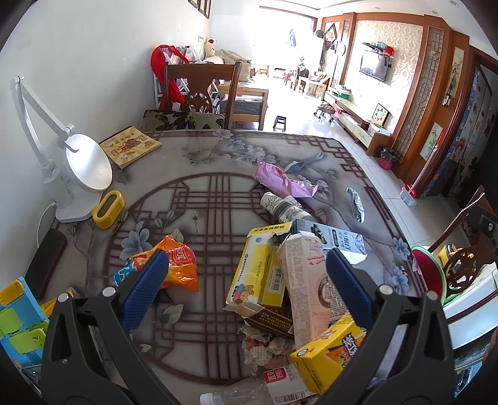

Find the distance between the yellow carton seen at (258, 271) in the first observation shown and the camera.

24.6 centimeters

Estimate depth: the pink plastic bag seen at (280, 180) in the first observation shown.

41.0 centimeters

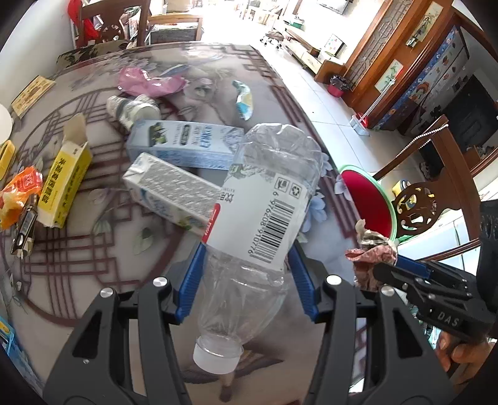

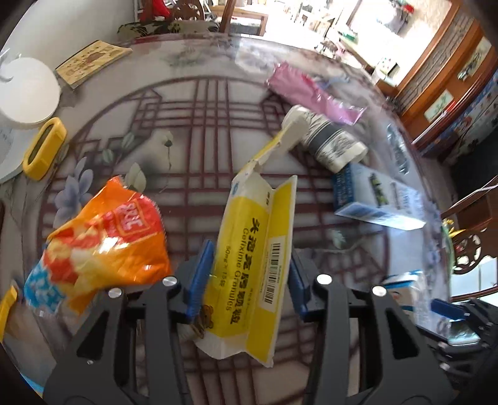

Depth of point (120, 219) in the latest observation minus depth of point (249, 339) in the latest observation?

3.1 centimeters

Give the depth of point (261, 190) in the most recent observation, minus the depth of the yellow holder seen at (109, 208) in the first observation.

-18.4 centimeters

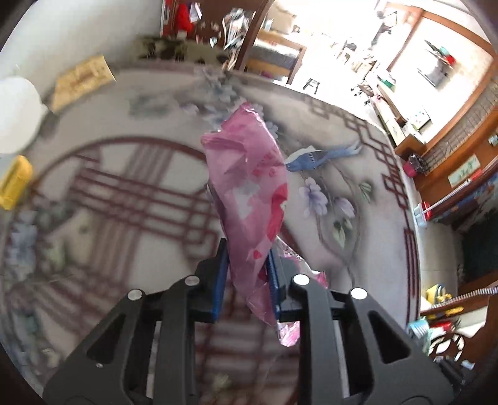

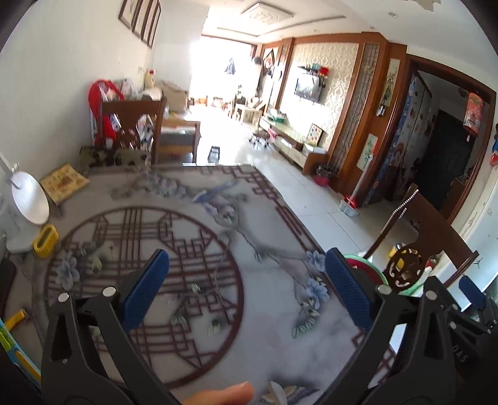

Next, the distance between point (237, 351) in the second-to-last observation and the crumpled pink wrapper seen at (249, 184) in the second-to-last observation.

15.4 centimeters

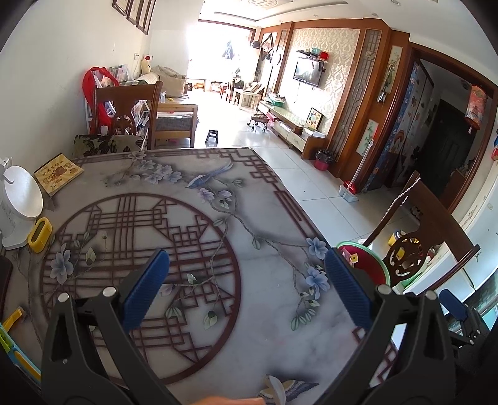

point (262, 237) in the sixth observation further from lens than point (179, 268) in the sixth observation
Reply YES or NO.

YES

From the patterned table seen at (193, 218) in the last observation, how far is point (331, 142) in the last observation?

264.2 centimeters

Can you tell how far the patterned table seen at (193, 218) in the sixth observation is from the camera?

41.6 centimeters

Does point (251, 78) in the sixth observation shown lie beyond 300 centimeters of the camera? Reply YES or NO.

YES

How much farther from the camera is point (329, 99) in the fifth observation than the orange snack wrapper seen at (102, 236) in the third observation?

247.6 centimeters

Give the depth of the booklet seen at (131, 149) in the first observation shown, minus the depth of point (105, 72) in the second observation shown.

19.5 centimeters

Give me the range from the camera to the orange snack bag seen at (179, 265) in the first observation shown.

25.4 centimeters

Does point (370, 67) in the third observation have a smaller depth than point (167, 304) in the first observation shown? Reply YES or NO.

NO

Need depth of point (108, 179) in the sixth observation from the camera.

44.7 centimeters

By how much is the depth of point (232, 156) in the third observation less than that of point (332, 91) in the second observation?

180.5 centimeters

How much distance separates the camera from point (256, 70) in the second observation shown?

40.9 centimeters

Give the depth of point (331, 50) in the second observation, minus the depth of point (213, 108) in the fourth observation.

173.2 centimeters

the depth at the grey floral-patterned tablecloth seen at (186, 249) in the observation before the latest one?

38.2 centimeters

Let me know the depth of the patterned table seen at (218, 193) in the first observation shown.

40.9 centimeters

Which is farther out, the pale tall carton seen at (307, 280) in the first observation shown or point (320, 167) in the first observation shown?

point (320, 167) in the first observation shown

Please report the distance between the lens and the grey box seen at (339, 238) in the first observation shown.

29.5 centimeters

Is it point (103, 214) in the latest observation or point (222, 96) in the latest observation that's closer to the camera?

point (103, 214) in the latest observation

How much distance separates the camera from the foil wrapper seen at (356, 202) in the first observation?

39.1 centimeters

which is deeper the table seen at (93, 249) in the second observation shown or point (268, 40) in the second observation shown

point (268, 40) in the second observation shown

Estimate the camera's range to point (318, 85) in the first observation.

381.2 centimeters

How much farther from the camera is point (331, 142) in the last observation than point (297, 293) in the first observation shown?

234.9 centimeters

